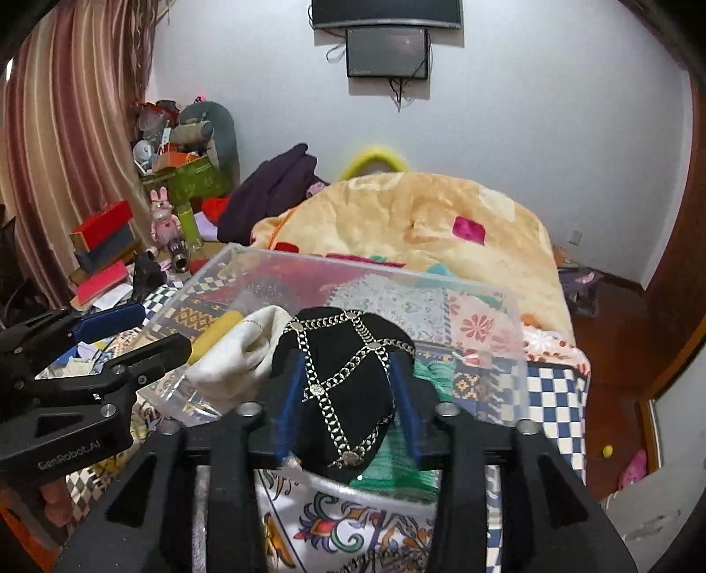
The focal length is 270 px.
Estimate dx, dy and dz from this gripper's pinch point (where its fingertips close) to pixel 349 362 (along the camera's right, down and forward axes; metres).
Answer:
(0.002, 0.009, 0.043)

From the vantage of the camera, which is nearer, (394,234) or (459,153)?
(394,234)

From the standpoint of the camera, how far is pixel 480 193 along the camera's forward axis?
25.28 inches

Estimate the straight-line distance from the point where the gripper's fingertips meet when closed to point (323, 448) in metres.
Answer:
0.06

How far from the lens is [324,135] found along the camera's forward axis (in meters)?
1.35

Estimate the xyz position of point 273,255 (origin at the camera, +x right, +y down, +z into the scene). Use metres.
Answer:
(-0.063, -0.033, 0.235)

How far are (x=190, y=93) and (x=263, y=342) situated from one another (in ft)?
6.72

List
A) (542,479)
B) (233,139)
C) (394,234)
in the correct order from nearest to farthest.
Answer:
1. (542,479)
2. (394,234)
3. (233,139)

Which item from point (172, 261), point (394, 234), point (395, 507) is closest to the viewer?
point (395, 507)

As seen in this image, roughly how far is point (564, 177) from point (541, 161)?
0.589 feet

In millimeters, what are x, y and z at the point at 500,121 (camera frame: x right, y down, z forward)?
(788, -865, 1014)

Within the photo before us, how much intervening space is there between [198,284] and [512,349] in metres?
0.24

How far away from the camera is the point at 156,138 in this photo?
129.5 cm

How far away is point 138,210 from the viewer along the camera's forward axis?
1306mm

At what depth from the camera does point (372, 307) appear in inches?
8.97

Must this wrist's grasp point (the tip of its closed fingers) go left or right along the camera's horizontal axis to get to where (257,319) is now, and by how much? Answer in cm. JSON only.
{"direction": "left", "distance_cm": 6.4}

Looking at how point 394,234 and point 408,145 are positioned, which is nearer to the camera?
point 394,234

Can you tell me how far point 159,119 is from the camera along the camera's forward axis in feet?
4.08

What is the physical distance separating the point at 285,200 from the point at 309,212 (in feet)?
0.39

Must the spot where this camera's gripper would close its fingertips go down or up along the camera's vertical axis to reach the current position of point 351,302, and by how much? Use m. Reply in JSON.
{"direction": "up", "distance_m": 0.028}

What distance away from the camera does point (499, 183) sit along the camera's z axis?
1.23 metres

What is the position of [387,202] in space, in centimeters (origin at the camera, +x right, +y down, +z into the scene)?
(11.1, -23.4, 68.1)

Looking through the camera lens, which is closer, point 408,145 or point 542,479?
point 542,479

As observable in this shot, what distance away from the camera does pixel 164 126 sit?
4.179ft

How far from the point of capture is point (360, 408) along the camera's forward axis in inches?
5.79

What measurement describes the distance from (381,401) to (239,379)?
8.4 cm

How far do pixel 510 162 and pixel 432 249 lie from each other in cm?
110.4
